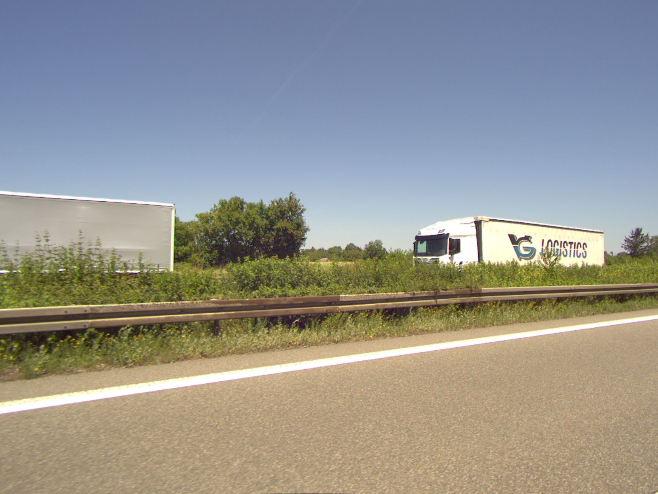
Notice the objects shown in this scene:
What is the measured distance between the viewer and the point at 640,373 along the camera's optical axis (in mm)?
5393

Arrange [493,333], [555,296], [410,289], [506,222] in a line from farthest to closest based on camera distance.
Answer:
[506,222]
[555,296]
[410,289]
[493,333]

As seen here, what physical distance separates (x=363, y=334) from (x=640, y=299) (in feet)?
37.0

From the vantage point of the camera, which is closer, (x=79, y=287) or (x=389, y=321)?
(x=79, y=287)

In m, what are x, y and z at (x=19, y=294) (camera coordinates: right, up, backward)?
(-4.29, -0.64, -5.41)

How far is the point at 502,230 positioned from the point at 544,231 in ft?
14.8

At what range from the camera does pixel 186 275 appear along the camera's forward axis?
735 centimetres

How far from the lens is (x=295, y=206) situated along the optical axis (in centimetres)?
4916

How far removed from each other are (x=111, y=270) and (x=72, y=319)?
1631 millimetres

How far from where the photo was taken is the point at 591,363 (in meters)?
5.79

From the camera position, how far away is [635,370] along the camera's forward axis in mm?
5551

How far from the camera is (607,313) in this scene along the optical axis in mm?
10822

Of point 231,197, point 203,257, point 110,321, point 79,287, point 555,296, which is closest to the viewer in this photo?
point 110,321

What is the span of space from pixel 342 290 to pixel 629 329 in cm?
604

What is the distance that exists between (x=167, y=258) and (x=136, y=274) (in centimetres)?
1111

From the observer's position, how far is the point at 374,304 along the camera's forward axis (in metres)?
7.86

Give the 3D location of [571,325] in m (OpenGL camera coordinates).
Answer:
(5.15, -1.60, -8.86)

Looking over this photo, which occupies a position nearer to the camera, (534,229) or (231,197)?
(534,229)

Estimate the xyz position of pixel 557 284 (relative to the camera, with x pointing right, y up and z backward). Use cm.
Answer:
(619, -98, -1129)

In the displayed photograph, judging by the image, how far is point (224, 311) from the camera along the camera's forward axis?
6.25 metres

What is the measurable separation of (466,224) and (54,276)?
2052 centimetres

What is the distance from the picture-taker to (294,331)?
21.6 ft
